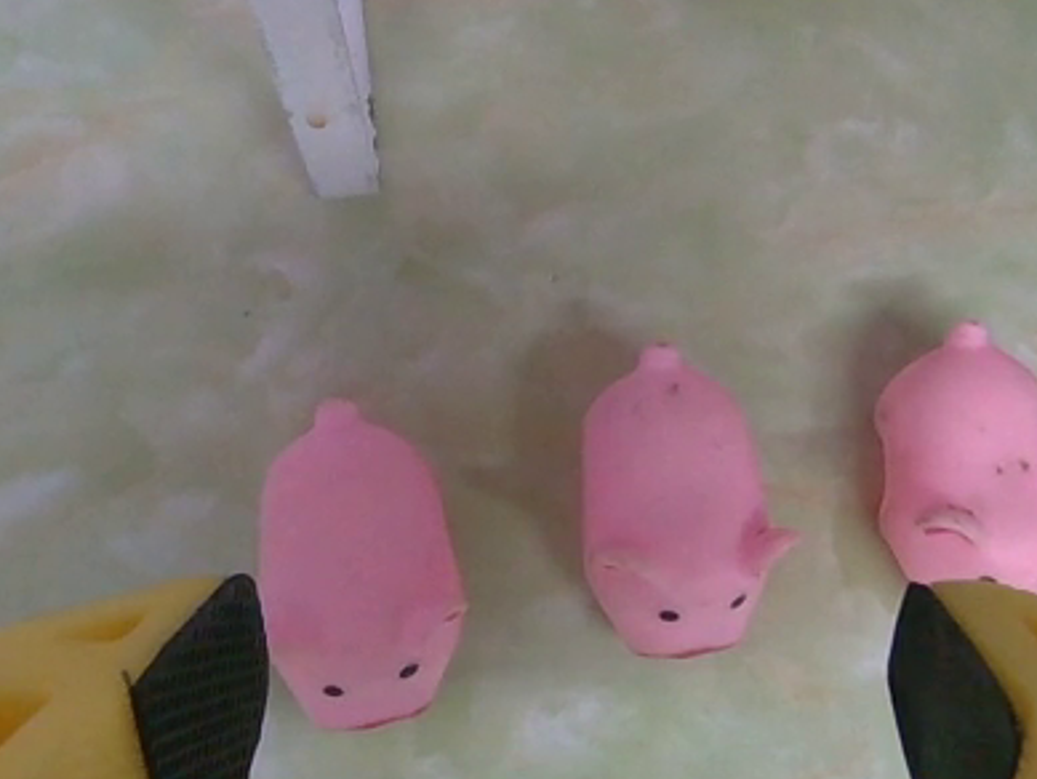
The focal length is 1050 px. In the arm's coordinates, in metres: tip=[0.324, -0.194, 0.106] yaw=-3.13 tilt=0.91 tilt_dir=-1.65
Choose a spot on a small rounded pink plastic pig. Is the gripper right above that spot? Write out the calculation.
Small rounded pink plastic pig: at (681, 542)
Where the gripper would land: (526, 616)
Error right in the image ≈ 0.022 m
Error up in the image ≈ 0.010 m
Image right, in the arm's axes = (cos(yaw), sin(yaw)) = (cos(-3.13), sin(-3.13)) = (-1.000, -0.012)
Image up, in the arm's axes = (-sin(yaw), cos(yaw)) = (0.012, -1.000)
Move = error right * image right + error up * image up = 0.022 * (-1.000, -0.012) + 0.010 * (0.012, -1.000) = (-0.022, -0.010) m
Goal = tip + move = (0.324, -0.194) + (-0.022, -0.010) = (0.302, -0.204) m
Length of the move = sqrt((-0.022)^2 + (-0.010)^2) = 0.024 m
Lined up (within 0.02 m)? 0.024 >= 0.02, so no
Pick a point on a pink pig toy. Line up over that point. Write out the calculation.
Pink pig toy: at (361, 585)
Where the gripper would land: (526, 616)
Error right in the image ≈ -0.026 m
Error up in the image ≈ 0.003 m
Image right, in the arm's axes = (cos(yaw), sin(yaw)) = (cos(-3.13), sin(-3.13)) = (-1.000, -0.012)
Image up, in the arm's axes = (-sin(yaw), cos(yaw)) = (0.012, -1.000)
Move = error right * image right + error up * image up = -0.026 * (-1.000, -0.012) + 0.003 * (0.012, -1.000) = (0.026, -0.003) m
Goal = tip + move = (0.324, -0.194) + (0.026, -0.003) = (0.350, -0.197) m
Length of the move = sqrt(0.026^2 + (-0.003)^2) = 0.026 m
Lined up before moving (within 0.02 m)? 0.026 >= 0.02, so no
